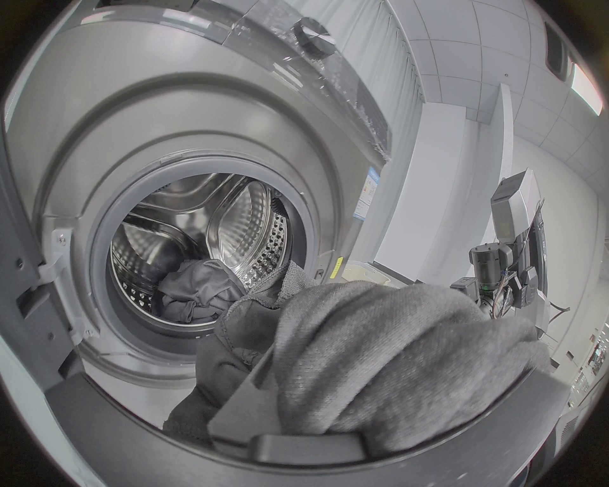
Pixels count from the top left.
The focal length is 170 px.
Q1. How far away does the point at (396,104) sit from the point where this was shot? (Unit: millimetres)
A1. Roughly 1254 mm.

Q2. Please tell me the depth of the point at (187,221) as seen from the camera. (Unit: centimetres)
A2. Roughly 36 cm.

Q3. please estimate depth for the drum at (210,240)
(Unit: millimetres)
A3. Roughly 414 mm.

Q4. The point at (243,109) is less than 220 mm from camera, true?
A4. Yes.

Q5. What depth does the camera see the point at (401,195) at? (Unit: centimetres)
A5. Roughly 216 cm.

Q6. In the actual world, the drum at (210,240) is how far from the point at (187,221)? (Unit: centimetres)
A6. Roughly 8 cm.

